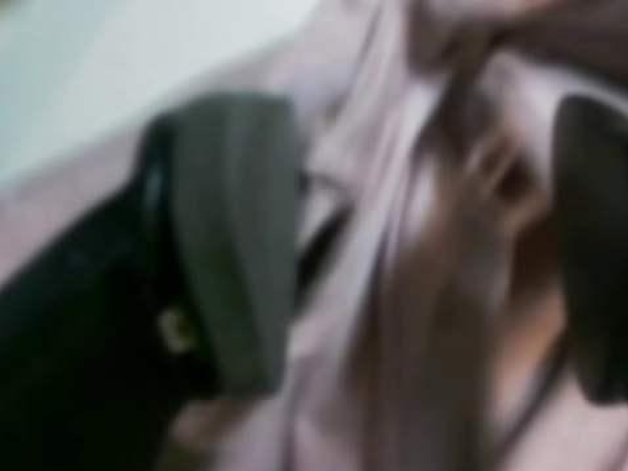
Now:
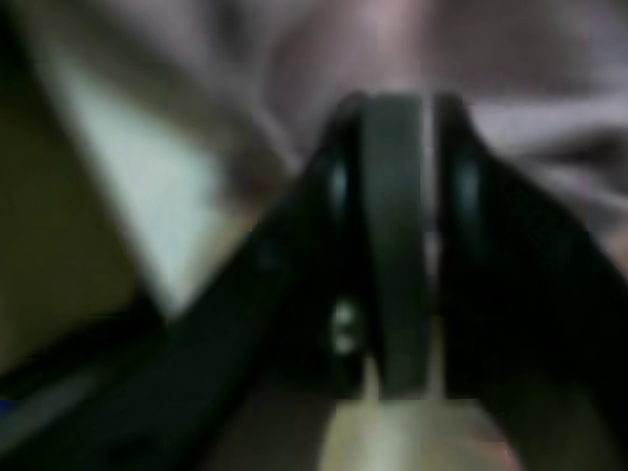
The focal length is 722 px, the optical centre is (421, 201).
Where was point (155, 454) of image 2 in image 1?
on the gripper
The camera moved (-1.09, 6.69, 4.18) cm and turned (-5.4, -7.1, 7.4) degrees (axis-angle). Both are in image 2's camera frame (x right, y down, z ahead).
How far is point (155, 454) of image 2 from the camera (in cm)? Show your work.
In image 1: it moves with the camera, so can't triangulate
Depth by eye ≈ 5.6 cm
